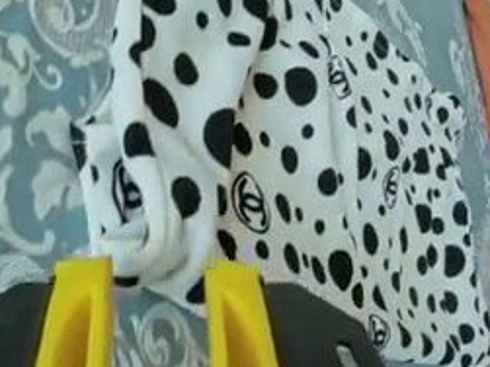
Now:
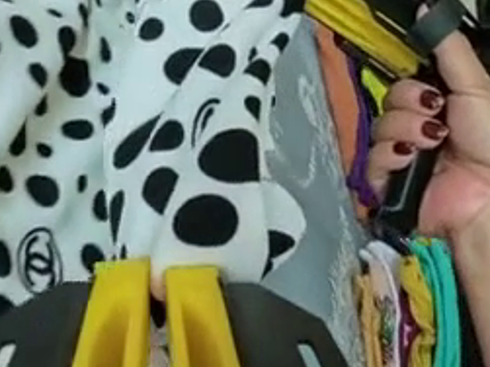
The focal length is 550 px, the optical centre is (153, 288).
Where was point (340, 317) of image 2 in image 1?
[482, 285]
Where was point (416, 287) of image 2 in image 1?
out of view
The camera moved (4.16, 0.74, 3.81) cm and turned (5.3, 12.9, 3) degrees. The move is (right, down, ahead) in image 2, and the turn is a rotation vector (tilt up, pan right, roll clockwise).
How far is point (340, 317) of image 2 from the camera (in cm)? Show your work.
Same point in image 1: (482, 285)
Lens distortion: too large to triangulate
Depth by eye ≈ 92.3 cm
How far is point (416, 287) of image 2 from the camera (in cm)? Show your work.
Same point in image 1: out of view, so can't triangulate
Depth by eye ≈ 103.0 cm
